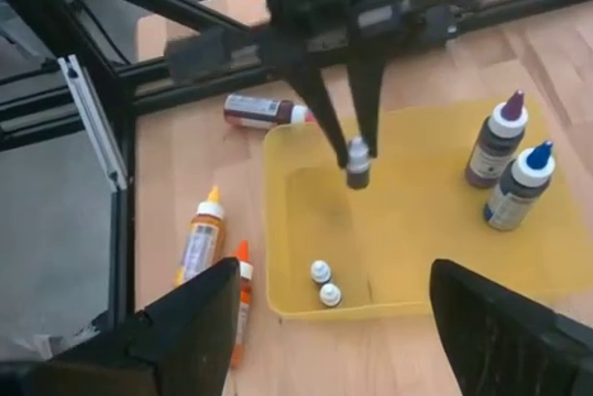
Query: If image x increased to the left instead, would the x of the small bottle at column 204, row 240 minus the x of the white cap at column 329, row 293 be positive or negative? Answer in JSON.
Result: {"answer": "positive"}
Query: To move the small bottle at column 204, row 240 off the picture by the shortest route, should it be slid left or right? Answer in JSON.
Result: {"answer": "left"}
